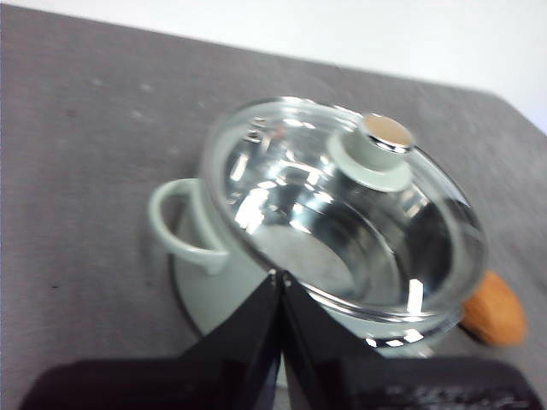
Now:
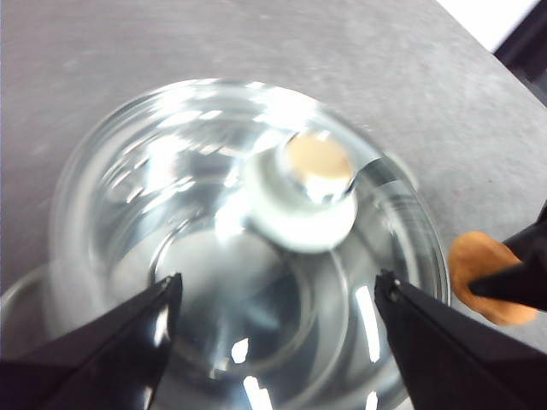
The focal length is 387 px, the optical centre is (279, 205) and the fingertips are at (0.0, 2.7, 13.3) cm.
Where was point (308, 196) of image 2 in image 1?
[380, 145]
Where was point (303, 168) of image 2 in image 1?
[377, 134]
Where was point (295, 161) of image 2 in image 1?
[371, 130]
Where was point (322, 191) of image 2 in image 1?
[389, 144]
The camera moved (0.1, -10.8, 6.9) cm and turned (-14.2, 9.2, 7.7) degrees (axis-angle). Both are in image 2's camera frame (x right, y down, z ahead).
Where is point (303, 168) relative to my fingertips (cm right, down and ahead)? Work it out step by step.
Match in image 1: (377, 134)
Lens distortion: small
Without the rotation = (377, 134) rotated by (14.2, -9.2, -7.7) degrees = (301, 22)
Parallax in y = 22 − 168 = -146 px
Pixels from centre = 22 − 205 = -183 px
Depth = (focal length × move down − pixels from centre × move ahead) / parallax = (387 × (-10.8) − (-183) × 6.9) / (-146) = (-4179.6 − (-1262.7)) / (-146) = -2916.9 / (-146) = 20.0 cm
Right of the camera = (x − centre x) × depth / focal length = (303 − 279) × 20.0 / 387 = 1.2 cm
Down from the camera = (y − centre y) × depth / focal length = (168 − 205) × 20.0 / 387 = -1.9 cm
Offset = (right, down, depth) − fingertips = (1.2, -1.9, 20.0) − (0.0, 2.7, 13.3) = (1.2, -4.6, 6.7) cm
Is that point where the fingertips would close? no
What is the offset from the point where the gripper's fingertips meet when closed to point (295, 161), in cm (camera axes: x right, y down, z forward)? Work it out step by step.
Match in image 1: (371, 130)
Lens distortion: small
Without the rotation = (371, 130) rotated by (14.2, -9.2, -7.7) degrees = (294, 18)
Parallax in y = 18 − 161 = -143 px
Pixels from centre = 18 − 205 = -187 px
Depth = (focal length × move down − pixels from centre × move ahead) / parallax = (387 × (-10.8) − (-187) × 6.9) / (-143) = (-4179.6 − (-1290.3)) / (-143) = -2889.3 / (-143) = 20.2 cm
Right of the camera = (x − centre x) × depth / focal length = (295 − 279) × 20.2 / 387 = 0.8 cm
Down from the camera = (y − centre y) × depth / focal length = (161 − 205) × 20.2 / 387 = -2.3 cm
Offset = (right, down, depth) − fingertips = (0.8, -2.3, 20.2) − (0.0, 2.7, 13.3) = (0.8, -5.0, 6.9) cm
Is that point where the fingertips would close? no
